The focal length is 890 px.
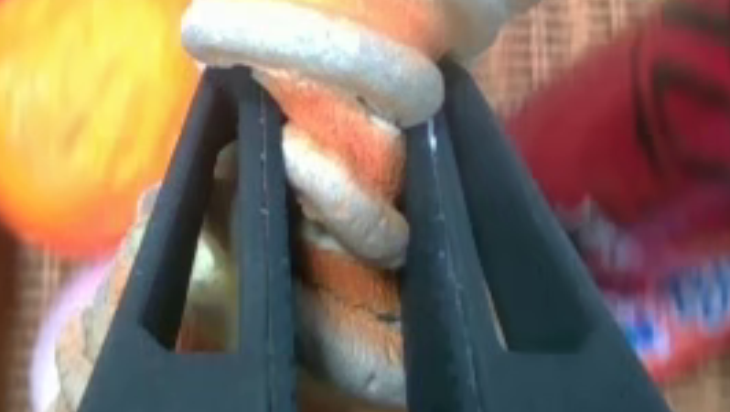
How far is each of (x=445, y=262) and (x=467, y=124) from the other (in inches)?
0.89

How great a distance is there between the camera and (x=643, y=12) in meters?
0.296

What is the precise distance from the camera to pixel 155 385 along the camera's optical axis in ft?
0.262

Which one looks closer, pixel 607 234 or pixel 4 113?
pixel 4 113

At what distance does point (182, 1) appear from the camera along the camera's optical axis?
0.628 ft

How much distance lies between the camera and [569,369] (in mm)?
88

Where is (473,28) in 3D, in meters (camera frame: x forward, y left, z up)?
(0.111, -0.013, 0.022)

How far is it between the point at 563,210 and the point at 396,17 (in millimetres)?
121

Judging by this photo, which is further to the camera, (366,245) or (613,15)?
(613,15)

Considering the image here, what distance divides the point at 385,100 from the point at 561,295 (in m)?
0.030

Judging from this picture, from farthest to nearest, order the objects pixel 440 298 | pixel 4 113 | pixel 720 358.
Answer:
pixel 720 358 → pixel 4 113 → pixel 440 298

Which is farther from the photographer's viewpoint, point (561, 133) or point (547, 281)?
point (561, 133)

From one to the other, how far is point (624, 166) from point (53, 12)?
0.408 ft

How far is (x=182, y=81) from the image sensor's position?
0.186 meters

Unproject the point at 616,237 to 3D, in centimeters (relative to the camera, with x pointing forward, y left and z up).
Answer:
(20.9, -5.5, -0.6)

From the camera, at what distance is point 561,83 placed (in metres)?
0.220

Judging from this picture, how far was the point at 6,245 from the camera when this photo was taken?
0.239 m

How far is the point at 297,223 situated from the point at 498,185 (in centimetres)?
2.5

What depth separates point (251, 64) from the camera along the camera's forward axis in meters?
0.108

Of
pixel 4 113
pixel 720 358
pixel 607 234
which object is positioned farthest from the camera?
pixel 720 358

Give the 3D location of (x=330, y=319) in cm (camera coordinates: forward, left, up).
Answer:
(11.6, 0.5, -1.4)

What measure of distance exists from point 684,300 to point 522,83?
7.9cm

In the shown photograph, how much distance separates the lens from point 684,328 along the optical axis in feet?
0.809
